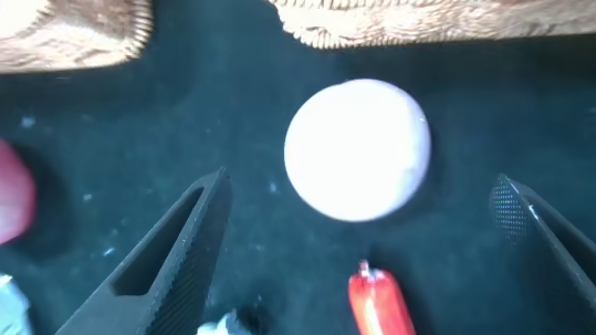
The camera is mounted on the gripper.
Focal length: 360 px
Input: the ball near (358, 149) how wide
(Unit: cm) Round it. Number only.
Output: 7
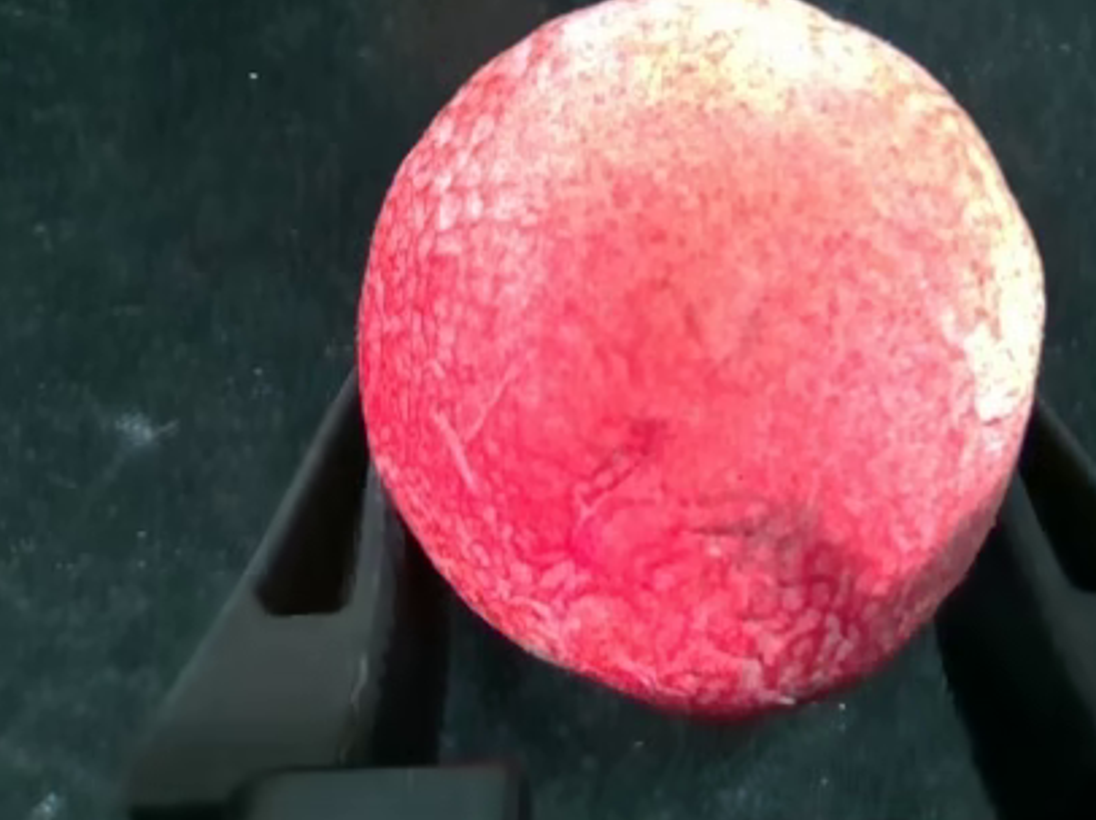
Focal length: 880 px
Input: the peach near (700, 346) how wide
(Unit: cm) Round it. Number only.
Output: 6
